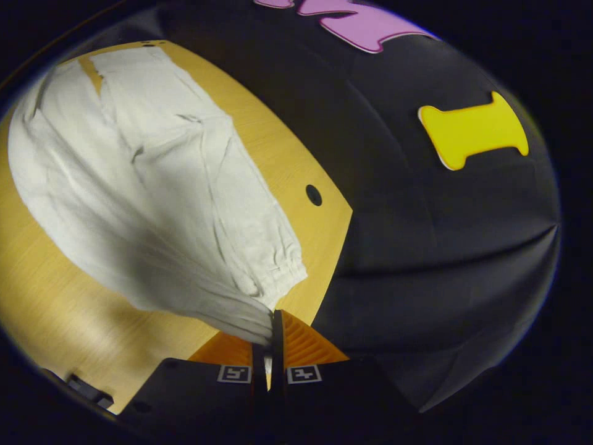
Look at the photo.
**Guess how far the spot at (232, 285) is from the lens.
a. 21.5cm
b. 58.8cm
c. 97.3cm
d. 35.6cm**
a. 21.5cm

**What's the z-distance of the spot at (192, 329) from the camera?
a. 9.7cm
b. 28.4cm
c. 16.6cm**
c. 16.6cm

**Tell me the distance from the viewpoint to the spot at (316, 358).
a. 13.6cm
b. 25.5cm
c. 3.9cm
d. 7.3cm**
d. 7.3cm

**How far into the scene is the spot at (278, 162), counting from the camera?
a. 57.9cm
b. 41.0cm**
b. 41.0cm

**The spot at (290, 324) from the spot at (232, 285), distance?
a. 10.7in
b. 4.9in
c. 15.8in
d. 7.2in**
b. 4.9in

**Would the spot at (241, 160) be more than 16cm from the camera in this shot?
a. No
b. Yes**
b. Yes

